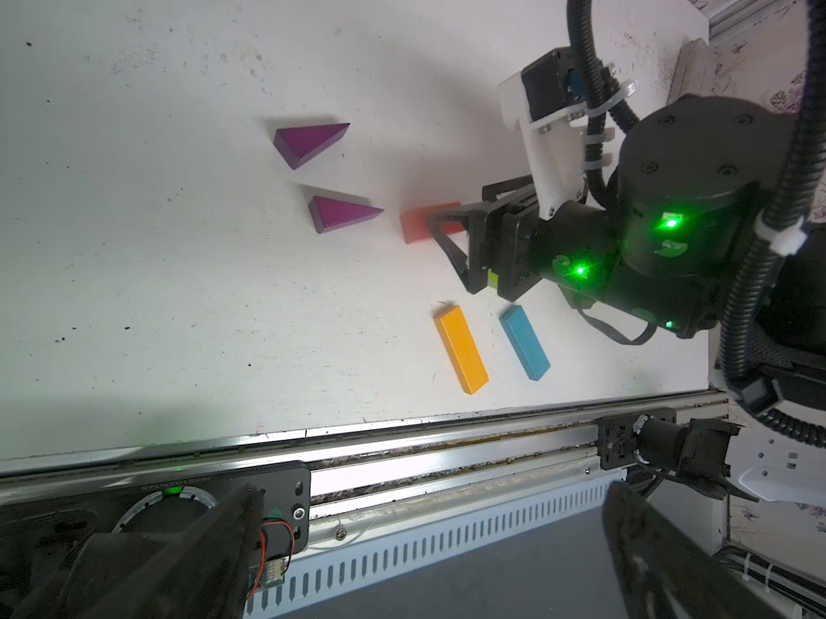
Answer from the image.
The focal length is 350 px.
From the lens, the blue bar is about 42 cm away.
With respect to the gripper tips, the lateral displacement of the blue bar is 10 cm to the right.
